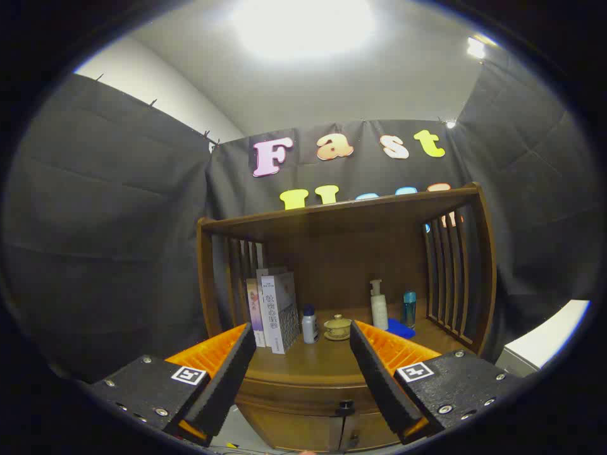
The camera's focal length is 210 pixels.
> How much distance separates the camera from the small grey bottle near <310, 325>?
approximately 0.490 meters
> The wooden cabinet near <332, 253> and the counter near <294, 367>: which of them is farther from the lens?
the wooden cabinet
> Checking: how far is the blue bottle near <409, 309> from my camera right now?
approximately 0.479 meters
